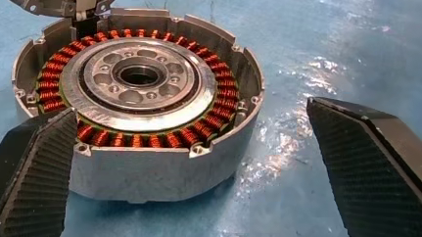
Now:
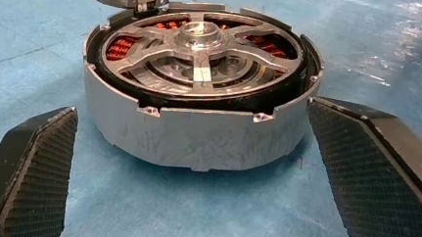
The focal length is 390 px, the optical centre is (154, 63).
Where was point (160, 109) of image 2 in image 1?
[91, 147]
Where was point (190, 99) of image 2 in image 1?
[125, 130]
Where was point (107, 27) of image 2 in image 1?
[41, 41]
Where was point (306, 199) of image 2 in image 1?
[247, 220]
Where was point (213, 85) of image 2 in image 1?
[152, 111]
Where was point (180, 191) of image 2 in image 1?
[119, 220]
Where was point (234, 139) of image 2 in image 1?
[170, 174]
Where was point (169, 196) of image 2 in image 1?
[107, 227]
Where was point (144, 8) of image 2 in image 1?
[83, 16]
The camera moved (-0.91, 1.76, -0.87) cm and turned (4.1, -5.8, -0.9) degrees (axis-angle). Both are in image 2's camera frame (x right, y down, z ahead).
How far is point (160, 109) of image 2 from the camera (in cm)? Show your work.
In image 1: (91, 147)
Lens distortion: small
With the camera's turn undone = (91, 147) rotated by (-4.1, 5.8, 0.9) degrees = (129, 175)
Shift in y = 175 - 109 = 66 px
Pixels from centre = 175 - 63 = 112 px
Depth = (focal length * move down - pixels from centre * move ahead) / shift = (390 * 1.76 - 112 * (-0.87)) / 66 = (686.4 - (-97.44)) / 66 = 783.84 / 66 = 11.9 cm
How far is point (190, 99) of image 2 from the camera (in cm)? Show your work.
In image 1: (125, 130)
Lens distortion: small
With the camera's turn undone = (125, 130) rotated by (-4.1, 5.8, 0.9) degrees = (163, 159)
Shift in y = 159 - 99 = 60 px
Pixels from centre = 159 - 63 = 96 px
Depth = (focal length * move down - pixels from centre * move ahead) / shift = (390 * 1.76 - 96 * (-0.87)) / 60 = (686.4 - (-83.52)) / 60 = 769.92 / 60 = 12.8 cm
